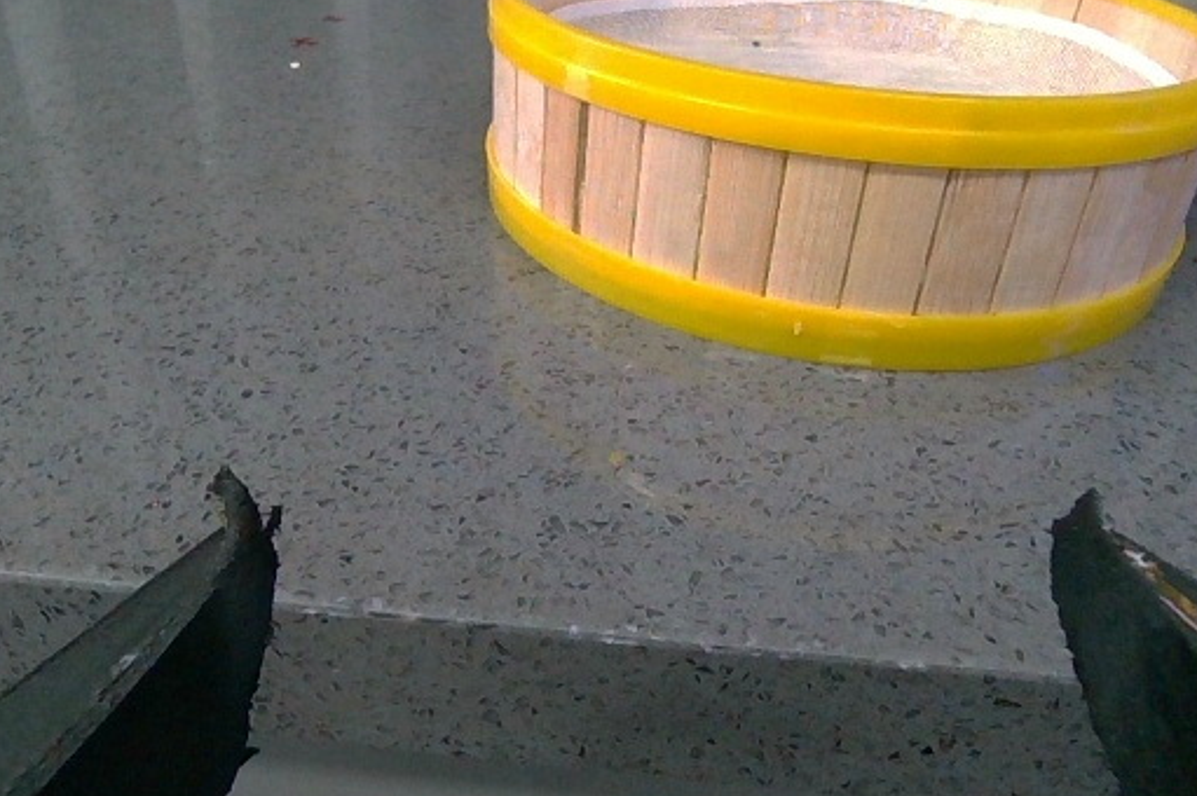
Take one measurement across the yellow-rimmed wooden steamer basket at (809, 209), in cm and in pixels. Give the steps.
True span: about 18.5 cm
Opposite edges: (494, 111), (1195, 188)
Span in pixels = sqrt((1195 - 494)^2 + (188 - 111)^2) = 705 px
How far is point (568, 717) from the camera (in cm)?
16.9
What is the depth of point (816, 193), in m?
0.210
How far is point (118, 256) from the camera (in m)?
0.265
